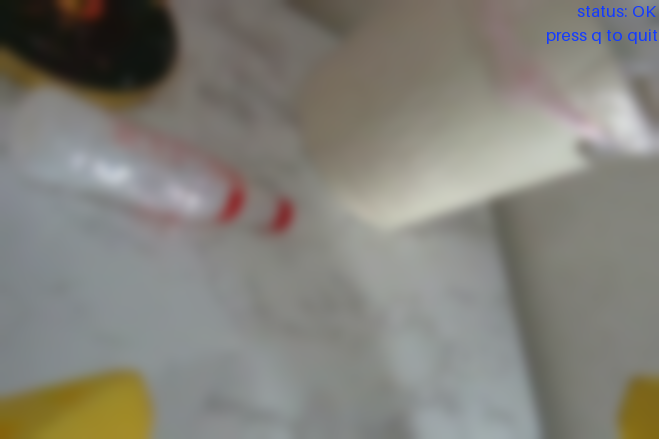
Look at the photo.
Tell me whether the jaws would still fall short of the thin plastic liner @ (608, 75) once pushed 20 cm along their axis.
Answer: Yes
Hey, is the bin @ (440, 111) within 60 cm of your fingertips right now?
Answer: Yes
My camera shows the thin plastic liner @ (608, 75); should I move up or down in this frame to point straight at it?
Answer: Up
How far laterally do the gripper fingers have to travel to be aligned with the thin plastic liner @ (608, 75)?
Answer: 15.6 cm to the right
